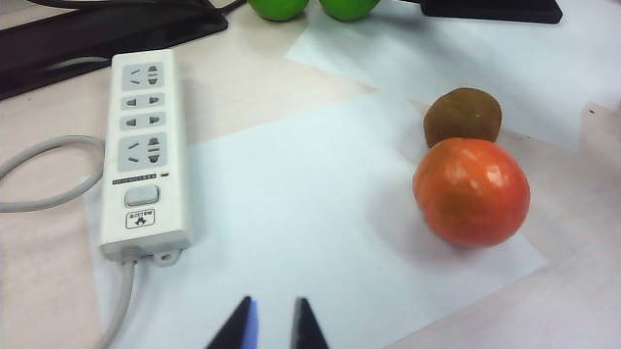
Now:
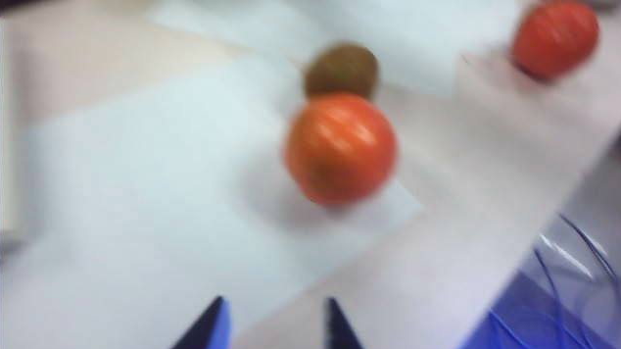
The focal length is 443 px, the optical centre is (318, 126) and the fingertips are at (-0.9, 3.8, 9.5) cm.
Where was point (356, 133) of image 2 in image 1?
[492, 175]
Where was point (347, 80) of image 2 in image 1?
[469, 125]
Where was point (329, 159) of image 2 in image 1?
[465, 197]
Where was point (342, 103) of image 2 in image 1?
[473, 146]
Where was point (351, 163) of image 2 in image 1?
[486, 203]
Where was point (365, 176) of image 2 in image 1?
[498, 219]
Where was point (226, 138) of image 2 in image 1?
[355, 170]
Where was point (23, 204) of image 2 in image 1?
[189, 209]
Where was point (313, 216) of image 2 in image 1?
[440, 254]
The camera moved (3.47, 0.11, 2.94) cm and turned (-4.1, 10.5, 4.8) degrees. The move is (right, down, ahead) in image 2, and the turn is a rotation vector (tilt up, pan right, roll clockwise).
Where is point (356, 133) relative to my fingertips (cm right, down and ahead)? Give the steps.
Same point in image 1: (492, 175)
Lens distortion: small
Without the rotation = (492, 175) rotated by (4.1, -10.5, -4.8) degrees = (405, 131)
Parallax in x = 405 - 356 = 49 px
Pixels from centre = 405 - 318 = 87 px
Depth = (focal length * move right - pixels from centre * move ahead) / parallax = (443 * 3.47 - 87 * 2.94) / 49 = (1537.21 - 255.78) / 49 = 1281.43 / 49 = 26.2 cm
Right of the camera = (x - centre x) * depth / focal length = (356 - 318) * 26.2 / 443 = 2.2 cm
Down from the camera = (y - centre y) * depth / focal length = (133 - 126) * 26.2 / 443 = 0.4 cm
Offset = (right, down, depth) - fingertips = (2.2, 0.4, 26.2) - (-0.9, 3.8, 9.5) = (3.1, -3.4, 16.7) cm
Would closing now pinch that exact spot? no
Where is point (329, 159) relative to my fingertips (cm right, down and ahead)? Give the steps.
Same point in image 1: (465, 197)
Lens distortion: small
Without the rotation = (465, 197) rotated by (4.1, -10.5, -4.8) degrees = (382, 154)
Parallax in x = 382 - 329 = 53 px
Pixels from centre = 382 - 318 = 64 px
Depth = (focal length * move right - pixels from centre * move ahead) / parallax = (443 * 3.47 - 64 * 2.94) / 53 = (1537.21 - 188.16) / 53 = 1349.05 / 53 = 25.5 cm
Right of the camera = (x - centre x) * depth / focal length = (329 - 318) * 25.5 / 443 = 0.6 cm
Down from the camera = (y - centre y) * depth / focal length = (159 - 126) * 25.5 / 443 = 1.9 cm
Offset = (right, down, depth) - fingertips = (0.6, 1.9, 25.5) - (-0.9, 3.8, 9.5) = (1.5, -1.9, 16.0) cm
Would closing now pinch that exact spot? no
